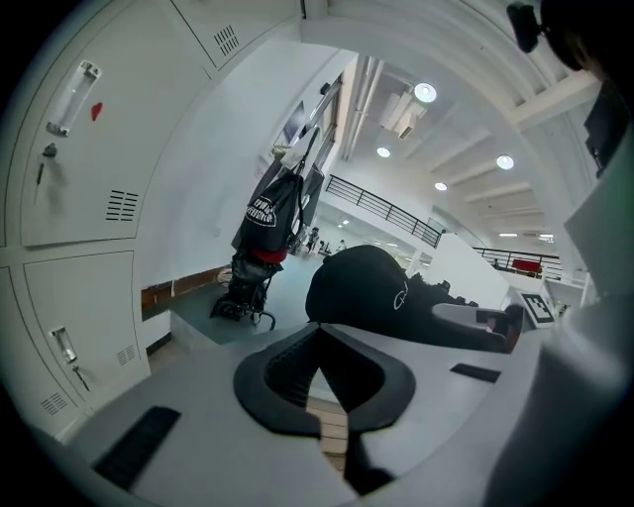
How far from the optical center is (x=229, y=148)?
85.0 cm

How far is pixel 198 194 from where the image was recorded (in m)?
0.803

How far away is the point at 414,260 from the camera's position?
645.3cm

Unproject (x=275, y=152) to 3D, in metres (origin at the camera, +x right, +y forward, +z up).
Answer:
(-0.351, 1.121, 0.834)

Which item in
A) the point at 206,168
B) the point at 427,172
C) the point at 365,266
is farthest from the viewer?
the point at 427,172

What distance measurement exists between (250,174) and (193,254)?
2.856ft

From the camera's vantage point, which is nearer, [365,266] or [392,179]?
[365,266]

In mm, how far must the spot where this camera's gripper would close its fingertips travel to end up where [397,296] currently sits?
124

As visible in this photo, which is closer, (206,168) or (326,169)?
(206,168)

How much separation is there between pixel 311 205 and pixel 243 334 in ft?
3.800

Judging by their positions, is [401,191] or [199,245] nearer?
[199,245]

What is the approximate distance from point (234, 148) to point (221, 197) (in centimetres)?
39.6

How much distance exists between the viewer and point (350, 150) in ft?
18.011

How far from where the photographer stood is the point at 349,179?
20.814 feet

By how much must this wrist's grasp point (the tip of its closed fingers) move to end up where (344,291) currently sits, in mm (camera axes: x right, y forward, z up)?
(29, 89, -3)

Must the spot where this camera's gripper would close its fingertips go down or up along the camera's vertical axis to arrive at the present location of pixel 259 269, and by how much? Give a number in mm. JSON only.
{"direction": "down", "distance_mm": 66}

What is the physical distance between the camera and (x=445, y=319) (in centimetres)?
15.5

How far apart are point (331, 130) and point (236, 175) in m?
4.812

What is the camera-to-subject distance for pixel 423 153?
501.8 centimetres

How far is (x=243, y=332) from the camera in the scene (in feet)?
3.124

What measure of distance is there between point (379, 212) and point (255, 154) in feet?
20.752

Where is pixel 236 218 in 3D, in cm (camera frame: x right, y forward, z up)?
(-81.1, 138.0, 32.5)

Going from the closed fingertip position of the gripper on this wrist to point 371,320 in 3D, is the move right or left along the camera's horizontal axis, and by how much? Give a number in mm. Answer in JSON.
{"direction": "right", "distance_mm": 64}

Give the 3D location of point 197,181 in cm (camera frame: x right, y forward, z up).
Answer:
(-75.2, 74.6, 43.5)

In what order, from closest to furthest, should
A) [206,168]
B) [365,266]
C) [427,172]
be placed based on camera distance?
[365,266] → [206,168] → [427,172]

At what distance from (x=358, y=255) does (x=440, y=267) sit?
7.593 metres

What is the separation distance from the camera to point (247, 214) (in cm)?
66.8
